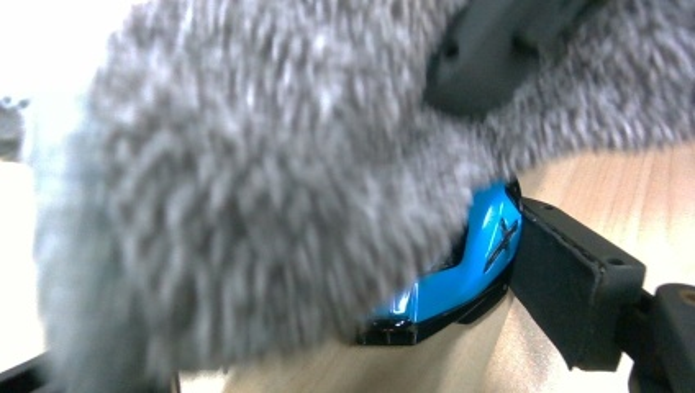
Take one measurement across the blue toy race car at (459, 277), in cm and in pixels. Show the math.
Actual size ≈ 4.1 cm
Endpoints: (402, 344), (520, 208)
Size in the image = √((520 − 402)² + (344 − 208)²) = 180 px
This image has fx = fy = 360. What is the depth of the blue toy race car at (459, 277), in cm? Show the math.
Distance from the camera = focal length × actual size / size in the image = 360 × 4.1 / 180 = 8.2 cm
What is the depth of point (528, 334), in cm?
9.7
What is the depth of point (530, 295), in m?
0.078
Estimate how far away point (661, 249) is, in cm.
10.9
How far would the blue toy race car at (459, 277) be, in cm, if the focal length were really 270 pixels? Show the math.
Distance from the camera = focal length × actual size / size in the image = 270 × 4.1 / 180 = 6.2 cm
